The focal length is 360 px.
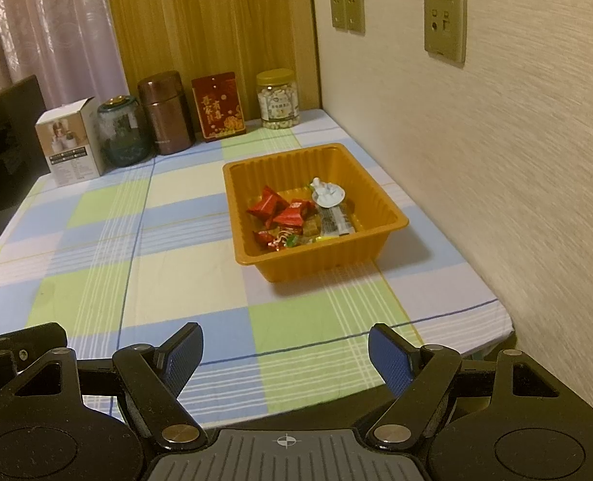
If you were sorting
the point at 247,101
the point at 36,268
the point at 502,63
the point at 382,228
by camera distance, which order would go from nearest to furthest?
the point at 502,63 < the point at 382,228 < the point at 36,268 < the point at 247,101

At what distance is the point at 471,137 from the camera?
0.39 m

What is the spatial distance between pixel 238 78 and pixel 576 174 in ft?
2.71

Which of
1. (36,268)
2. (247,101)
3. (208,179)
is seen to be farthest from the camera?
(247,101)

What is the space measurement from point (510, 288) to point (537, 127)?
19.4 cm

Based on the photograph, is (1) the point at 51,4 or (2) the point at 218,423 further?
(1) the point at 51,4

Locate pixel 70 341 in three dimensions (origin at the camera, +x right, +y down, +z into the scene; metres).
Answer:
(-0.304, 0.137, 0.406)

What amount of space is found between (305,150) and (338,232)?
19.4cm

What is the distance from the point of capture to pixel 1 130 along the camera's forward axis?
2.580 feet

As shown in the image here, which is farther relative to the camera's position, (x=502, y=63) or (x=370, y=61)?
(x=370, y=61)

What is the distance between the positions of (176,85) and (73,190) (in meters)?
0.36

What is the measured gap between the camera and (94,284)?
0.49 metres

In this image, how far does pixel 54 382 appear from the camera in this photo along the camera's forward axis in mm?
70

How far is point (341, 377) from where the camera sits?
13.69 inches

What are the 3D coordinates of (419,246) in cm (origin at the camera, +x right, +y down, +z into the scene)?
(17.4, 0.8, 49.1)

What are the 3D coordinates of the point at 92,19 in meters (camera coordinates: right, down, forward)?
(-0.939, -1.037, 1.253)

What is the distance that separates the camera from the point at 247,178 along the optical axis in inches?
24.18

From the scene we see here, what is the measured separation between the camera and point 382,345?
11.3cm

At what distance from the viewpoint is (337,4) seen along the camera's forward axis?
0.65 metres

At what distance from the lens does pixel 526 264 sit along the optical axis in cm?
34.0

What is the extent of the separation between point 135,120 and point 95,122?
0.11m

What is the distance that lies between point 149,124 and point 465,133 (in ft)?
2.34
